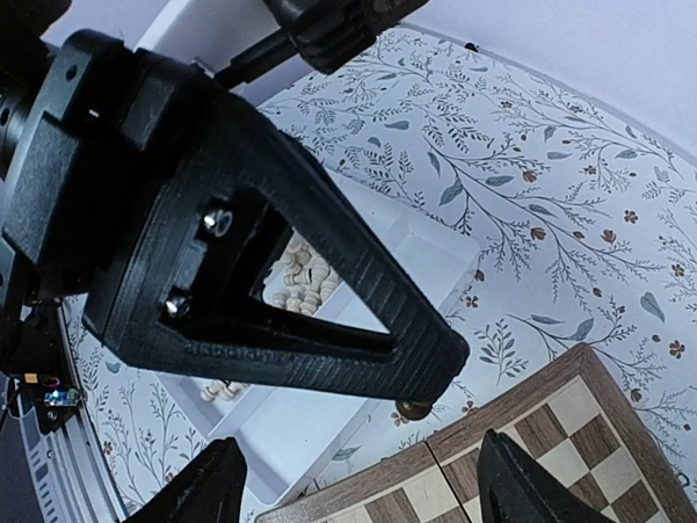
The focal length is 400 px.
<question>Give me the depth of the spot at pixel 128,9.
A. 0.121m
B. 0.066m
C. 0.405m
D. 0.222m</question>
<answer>C</answer>
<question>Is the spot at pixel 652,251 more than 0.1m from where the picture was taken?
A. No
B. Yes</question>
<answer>B</answer>
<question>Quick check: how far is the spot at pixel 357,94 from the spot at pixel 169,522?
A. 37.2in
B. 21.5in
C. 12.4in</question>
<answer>B</answer>
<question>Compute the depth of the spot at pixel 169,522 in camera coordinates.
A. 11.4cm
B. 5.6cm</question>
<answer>B</answer>
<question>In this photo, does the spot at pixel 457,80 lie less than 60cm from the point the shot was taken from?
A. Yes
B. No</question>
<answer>A</answer>
